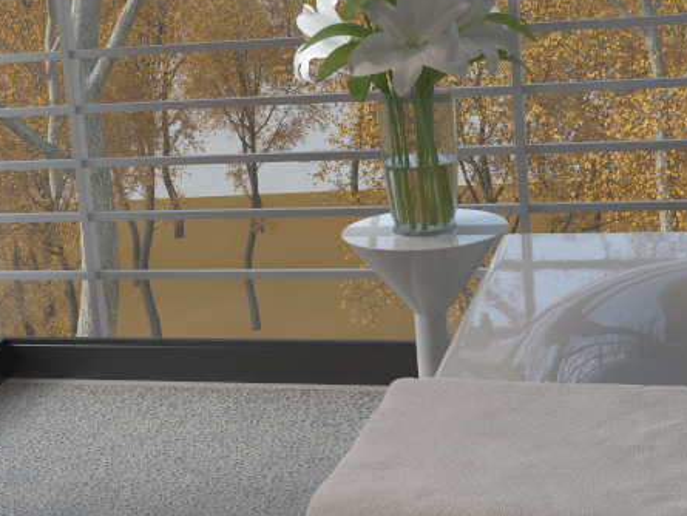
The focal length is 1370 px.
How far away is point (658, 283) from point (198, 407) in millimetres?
1330

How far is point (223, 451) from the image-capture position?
283 cm

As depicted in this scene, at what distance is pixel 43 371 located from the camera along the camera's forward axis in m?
3.34

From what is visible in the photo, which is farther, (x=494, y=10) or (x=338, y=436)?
(x=338, y=436)

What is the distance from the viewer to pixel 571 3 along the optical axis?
162 ft

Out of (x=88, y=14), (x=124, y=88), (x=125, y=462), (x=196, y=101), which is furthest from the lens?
(x=124, y=88)

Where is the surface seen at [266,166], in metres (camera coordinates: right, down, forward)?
(-0.29, -0.35, 5.17)

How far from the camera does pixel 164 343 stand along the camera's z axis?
10.6 feet

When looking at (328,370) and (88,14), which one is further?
(88,14)

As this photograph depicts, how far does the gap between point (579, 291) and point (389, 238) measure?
0.55m

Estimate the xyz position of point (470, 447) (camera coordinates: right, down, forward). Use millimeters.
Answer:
(106, 159, 1182)

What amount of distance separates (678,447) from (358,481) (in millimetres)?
262

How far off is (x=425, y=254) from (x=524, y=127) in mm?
4133

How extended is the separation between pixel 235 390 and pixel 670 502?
7.16 ft

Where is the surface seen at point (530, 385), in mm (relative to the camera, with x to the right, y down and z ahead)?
(172, 117, 1295)

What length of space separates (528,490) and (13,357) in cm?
246

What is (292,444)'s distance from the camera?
285 cm

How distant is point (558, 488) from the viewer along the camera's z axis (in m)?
1.09

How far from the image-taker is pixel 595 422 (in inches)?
47.6

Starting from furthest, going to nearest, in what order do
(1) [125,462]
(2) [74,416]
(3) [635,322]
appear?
(2) [74,416] → (1) [125,462] → (3) [635,322]

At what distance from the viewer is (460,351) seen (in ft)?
5.89

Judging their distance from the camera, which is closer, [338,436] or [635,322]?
[635,322]

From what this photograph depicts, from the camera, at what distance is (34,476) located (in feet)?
9.10
